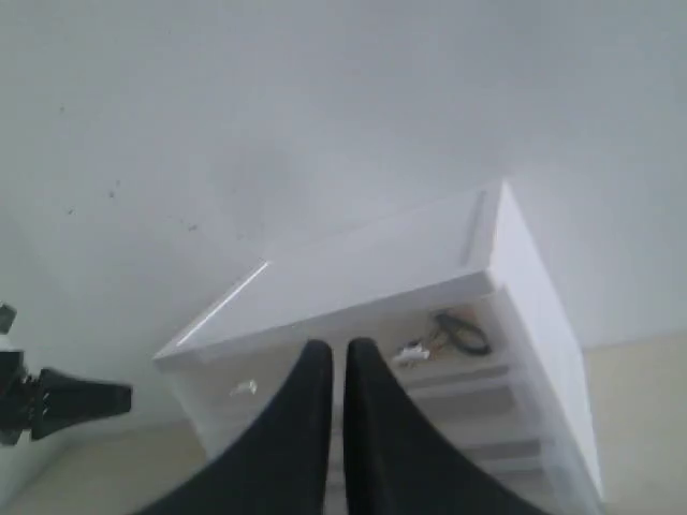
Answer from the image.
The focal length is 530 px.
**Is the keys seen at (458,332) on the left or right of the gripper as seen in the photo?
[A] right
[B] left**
[A] right

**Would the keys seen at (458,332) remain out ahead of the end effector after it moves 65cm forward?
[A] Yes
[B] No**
[B] No

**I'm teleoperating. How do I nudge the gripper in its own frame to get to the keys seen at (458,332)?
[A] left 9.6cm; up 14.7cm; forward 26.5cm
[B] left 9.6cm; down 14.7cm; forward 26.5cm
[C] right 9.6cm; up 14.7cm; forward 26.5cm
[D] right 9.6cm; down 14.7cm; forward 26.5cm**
[D] right 9.6cm; down 14.7cm; forward 26.5cm

